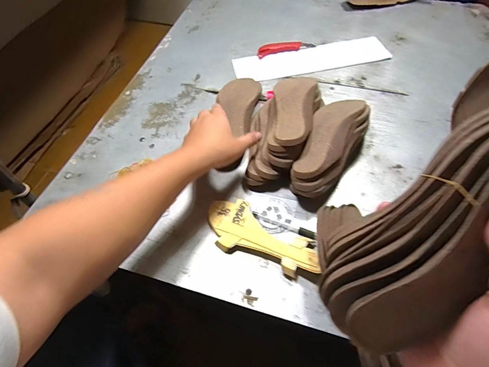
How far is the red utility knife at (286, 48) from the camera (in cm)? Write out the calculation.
Edge pixels: (257, 55), (312, 43)
Actual size across the line of sight ≈ 15.2 cm
Apparent size = √((312 − 257)² + (55 − 43)²) = 56 px
Focal length ≈ 310 px
Distance from the camera = focal length × actual size / apparent size = 310 × 15.2 / 56 = 84.1 cm
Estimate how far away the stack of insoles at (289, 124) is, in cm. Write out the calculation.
Edge pixels: (303, 77), (254, 186)
Actual size across the line of sight ≈ 23.7 cm
Apparent size = √((303 − 254)² + (186 − 77)²) = 120 px
Distance from the camera = focal length × actual size / apparent size = 310 × 23.7 / 120 = 61.2 cm
